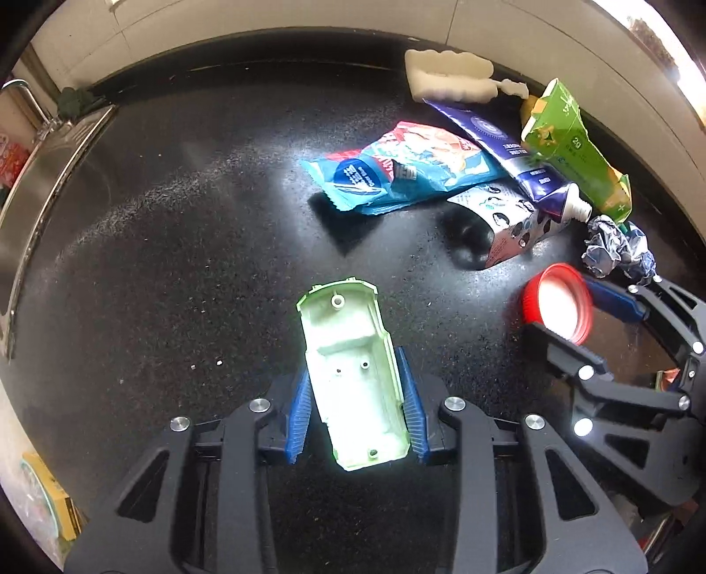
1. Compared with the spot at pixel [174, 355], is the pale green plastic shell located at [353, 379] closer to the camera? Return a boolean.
true
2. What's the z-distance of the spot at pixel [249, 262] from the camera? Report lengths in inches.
5.7 in
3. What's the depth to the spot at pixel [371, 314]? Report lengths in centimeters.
11.3 cm
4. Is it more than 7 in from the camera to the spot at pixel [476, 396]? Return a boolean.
false
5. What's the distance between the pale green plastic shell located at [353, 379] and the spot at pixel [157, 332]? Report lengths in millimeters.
120 mm
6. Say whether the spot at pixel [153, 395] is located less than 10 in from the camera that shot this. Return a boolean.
true
